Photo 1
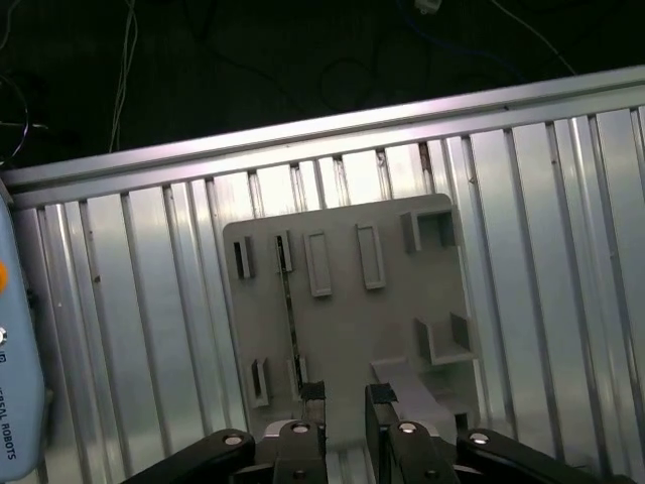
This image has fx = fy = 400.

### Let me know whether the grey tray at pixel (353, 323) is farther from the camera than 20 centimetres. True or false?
true

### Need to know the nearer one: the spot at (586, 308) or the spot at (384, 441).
the spot at (384, 441)

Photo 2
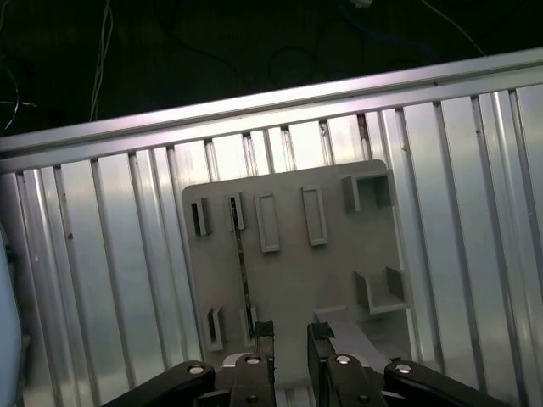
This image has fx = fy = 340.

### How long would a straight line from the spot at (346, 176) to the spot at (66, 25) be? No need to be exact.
~128 centimetres

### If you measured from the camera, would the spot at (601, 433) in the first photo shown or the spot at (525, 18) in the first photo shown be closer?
the spot at (601, 433) in the first photo shown

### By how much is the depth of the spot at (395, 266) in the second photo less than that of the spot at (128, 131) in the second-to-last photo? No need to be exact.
83 centimetres

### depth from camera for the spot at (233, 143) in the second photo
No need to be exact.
~34 centimetres

